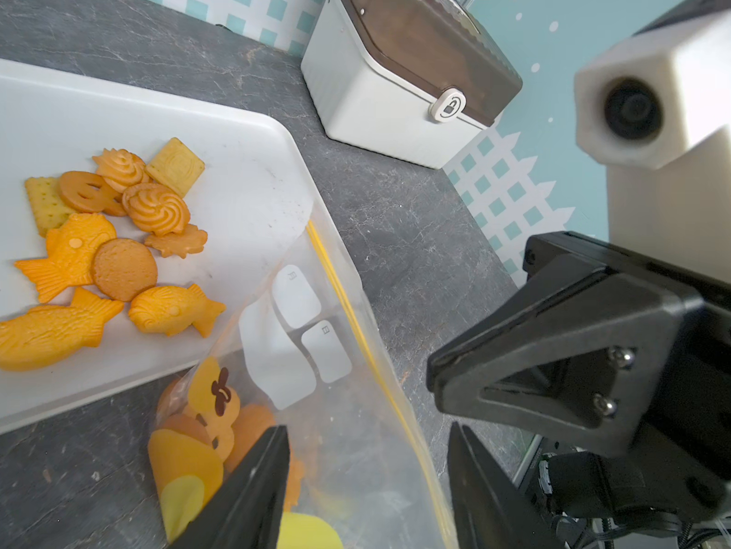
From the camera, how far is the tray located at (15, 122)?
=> 239 millimetres.
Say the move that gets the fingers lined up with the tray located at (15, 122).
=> Left 271 millimetres and up 75 millimetres.
